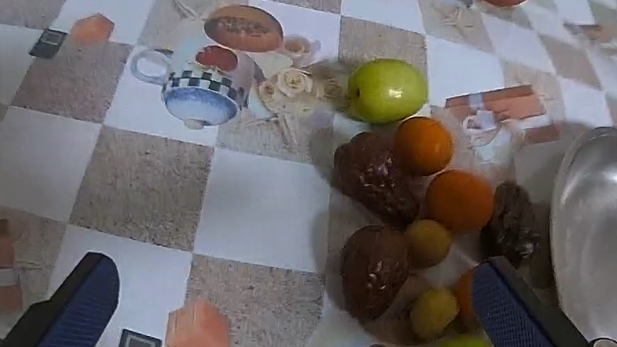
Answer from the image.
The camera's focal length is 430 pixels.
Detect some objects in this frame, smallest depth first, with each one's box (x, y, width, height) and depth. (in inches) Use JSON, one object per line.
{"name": "dark brown wrinkled fruit", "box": [340, 226, 70, 96], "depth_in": 7.3}
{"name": "small yellow-brown fruit", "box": [410, 287, 49, 54], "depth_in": 7.3}
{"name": "orange fruit", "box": [453, 268, 23, 57], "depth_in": 7.7}
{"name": "dark brown wrinkled fruit", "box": [480, 182, 62, 86], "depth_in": 8.1}
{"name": "orange fruit", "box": [424, 169, 70, 63], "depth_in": 8.3}
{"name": "dark brown wrinkled fruit", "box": [334, 132, 85, 97], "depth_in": 8.4}
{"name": "orange fruit", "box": [393, 117, 60, 59], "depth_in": 9.0}
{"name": "green apple", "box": [347, 59, 81, 65], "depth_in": 9.3}

